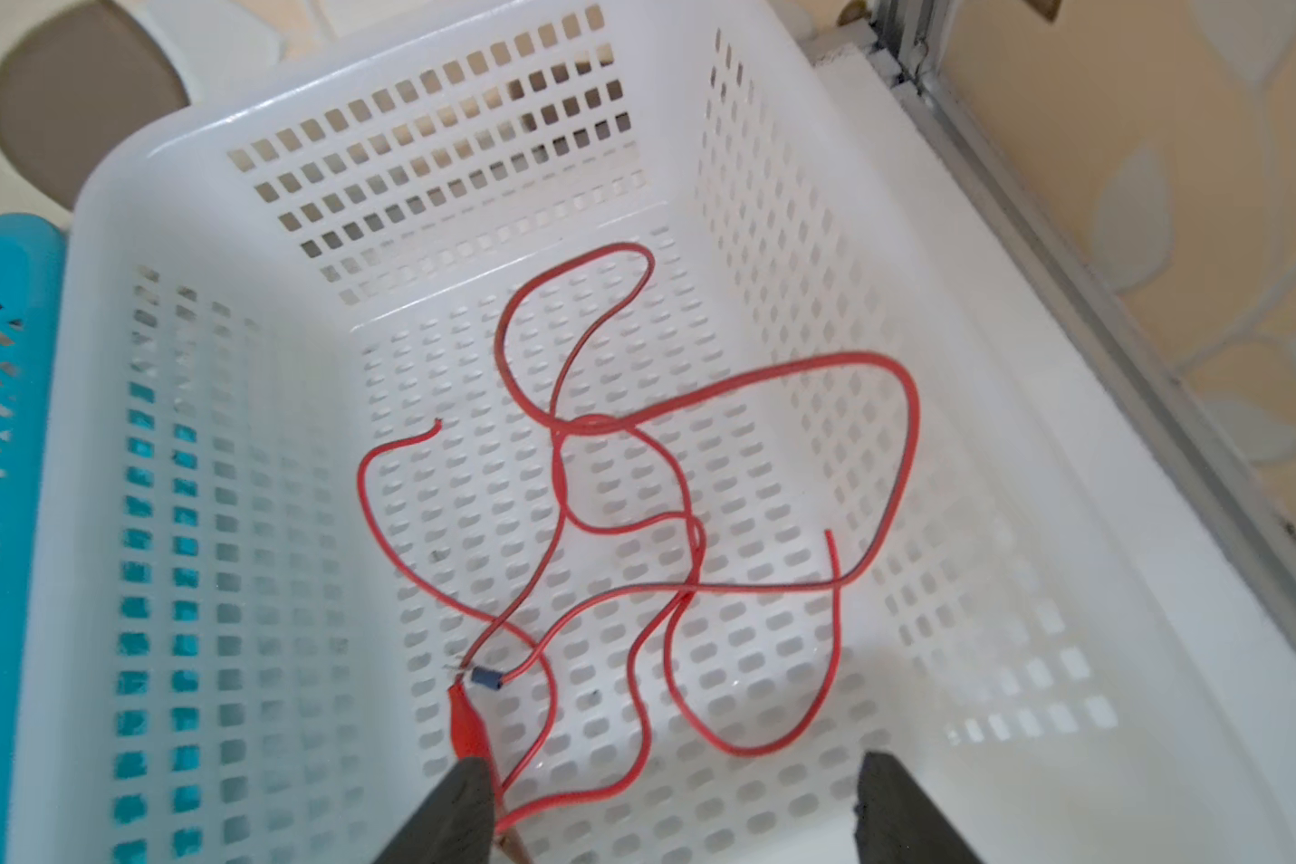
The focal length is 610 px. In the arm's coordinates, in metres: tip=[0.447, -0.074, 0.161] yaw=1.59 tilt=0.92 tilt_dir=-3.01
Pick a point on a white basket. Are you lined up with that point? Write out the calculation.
White basket: pixel (312, 231)
Going straight down, the gripper lands at: (723, 778)
Gap right in the image ≈ -0.182 m
Gap up in the image ≈ 0.210 m
Image right, in the arm's axes = (cos(yaw), sin(yaw)) = (cos(1.59), sin(1.59)) = (-0.019, 1.000)
Image up, in the arm's axes = (-sin(yaw), cos(yaw)) = (-1.000, -0.019)
Move = gap right × image right + gap up × image up = -0.182 × (-0.019, 1.000) + 0.210 × (-1.000, -0.019) = (-0.207, -0.186) m
Goal = tip + move = (0.447, -0.074) + (-0.207, -0.186) = (0.240, -0.260) m
Distance to move = √((-0.207)² + (-0.186)²) = 0.278 m
Lined up (within 0.02 m)? 0.278 ≥ 0.02, so no
